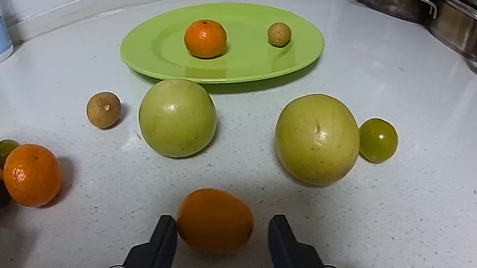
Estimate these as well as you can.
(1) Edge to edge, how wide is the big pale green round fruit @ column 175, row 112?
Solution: The big pale green round fruit @ column 175, row 112: about 1.8 in.
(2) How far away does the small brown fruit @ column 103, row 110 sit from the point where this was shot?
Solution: The depth is 7.2 in.
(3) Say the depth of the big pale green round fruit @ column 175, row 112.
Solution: It's about 5.8 in away.
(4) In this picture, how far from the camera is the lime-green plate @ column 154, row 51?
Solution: Approximately 10.5 in.
